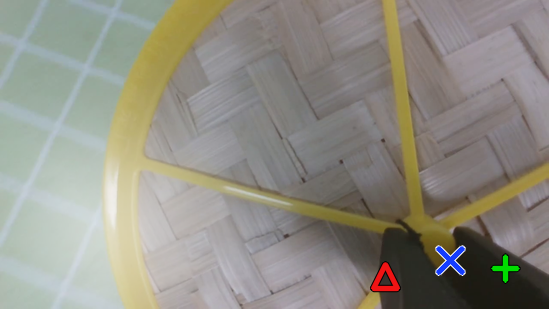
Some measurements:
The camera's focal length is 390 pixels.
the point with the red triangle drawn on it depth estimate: 10.8 centimetres
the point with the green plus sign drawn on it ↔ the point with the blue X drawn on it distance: 1.6 centimetres
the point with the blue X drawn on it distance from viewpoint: 10.6 centimetres
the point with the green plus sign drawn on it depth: 9.2 centimetres
